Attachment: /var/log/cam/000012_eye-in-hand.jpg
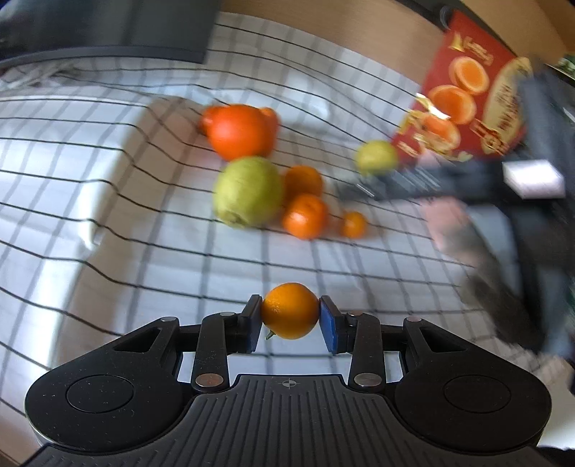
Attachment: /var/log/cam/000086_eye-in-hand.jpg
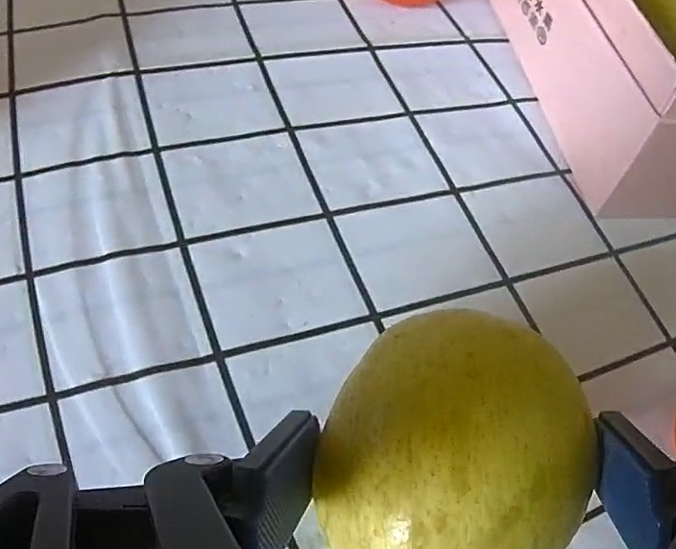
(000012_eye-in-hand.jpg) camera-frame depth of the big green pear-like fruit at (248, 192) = 21.9 cm.
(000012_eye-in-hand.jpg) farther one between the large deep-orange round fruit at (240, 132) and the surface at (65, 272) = The large deep-orange round fruit at (240, 132).
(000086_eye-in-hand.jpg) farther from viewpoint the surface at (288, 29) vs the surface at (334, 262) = The surface at (288, 29).
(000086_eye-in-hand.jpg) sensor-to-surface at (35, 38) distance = 25.3 cm.
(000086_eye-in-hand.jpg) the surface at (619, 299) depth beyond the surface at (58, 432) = 5.9 cm.
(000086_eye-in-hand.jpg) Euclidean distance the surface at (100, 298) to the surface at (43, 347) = 2.2 cm.
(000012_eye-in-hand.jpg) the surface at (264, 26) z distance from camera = 36.1 cm.
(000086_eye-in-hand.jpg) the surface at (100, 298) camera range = 19.7 cm.
